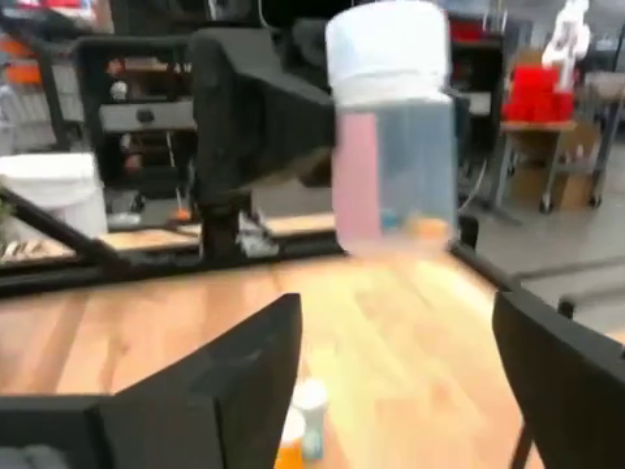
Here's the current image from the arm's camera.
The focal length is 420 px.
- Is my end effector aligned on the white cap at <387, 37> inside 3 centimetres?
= No.
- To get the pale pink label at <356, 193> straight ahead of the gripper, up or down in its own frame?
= Up.
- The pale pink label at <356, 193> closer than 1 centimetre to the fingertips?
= No.
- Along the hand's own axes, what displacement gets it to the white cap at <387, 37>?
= Left: 0.3 centimetres; up: 6.5 centimetres; forward: 1.5 centimetres.
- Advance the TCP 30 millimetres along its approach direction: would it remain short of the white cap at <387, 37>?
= No.
